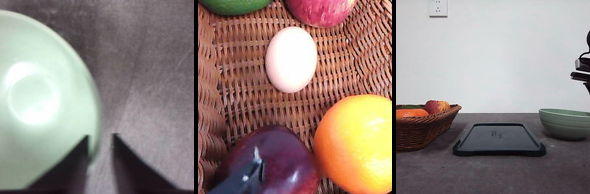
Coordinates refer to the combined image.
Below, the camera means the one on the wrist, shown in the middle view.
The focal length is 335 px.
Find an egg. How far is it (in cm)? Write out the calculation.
Location: (291, 59)
Edges: (291, 26), (291, 92)
Size in pixels = 92 - 26 = 66 px
Actual size ≈ 5.6 cm
Distance = focal length * actual size / size in pixels = 335 * 5.6 / 66 = 28.4 cm
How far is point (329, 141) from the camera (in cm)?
23.8
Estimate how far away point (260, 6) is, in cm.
30.7
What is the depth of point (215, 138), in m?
0.25
